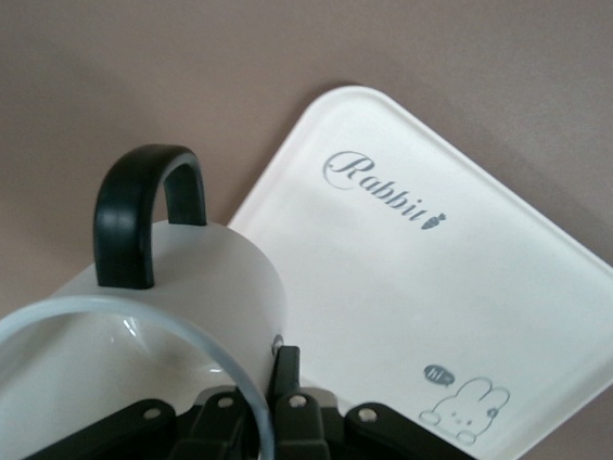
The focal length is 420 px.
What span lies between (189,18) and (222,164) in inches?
3.33

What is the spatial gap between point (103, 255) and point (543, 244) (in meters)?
0.276

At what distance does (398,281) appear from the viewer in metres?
0.295

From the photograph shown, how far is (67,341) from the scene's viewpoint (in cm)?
15.6

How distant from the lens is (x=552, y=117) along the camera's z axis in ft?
0.839

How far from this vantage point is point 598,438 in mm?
358

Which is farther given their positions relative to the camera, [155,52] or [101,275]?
[155,52]

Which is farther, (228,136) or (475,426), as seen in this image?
(475,426)

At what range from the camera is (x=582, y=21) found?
235mm

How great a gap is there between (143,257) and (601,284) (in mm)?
314

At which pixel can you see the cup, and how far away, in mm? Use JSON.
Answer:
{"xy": [112, 352], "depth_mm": 180}

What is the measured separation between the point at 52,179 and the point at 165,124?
0.280 ft

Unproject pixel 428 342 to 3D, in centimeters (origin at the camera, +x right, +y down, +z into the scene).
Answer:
(9.0, 8.4, 31.5)

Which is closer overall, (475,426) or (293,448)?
(293,448)

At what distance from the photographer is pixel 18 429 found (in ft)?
0.440

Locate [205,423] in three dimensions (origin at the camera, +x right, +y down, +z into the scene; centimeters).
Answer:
(-2.6, 4.9, 10.7)

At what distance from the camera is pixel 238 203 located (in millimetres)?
275

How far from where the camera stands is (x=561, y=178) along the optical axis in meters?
0.270
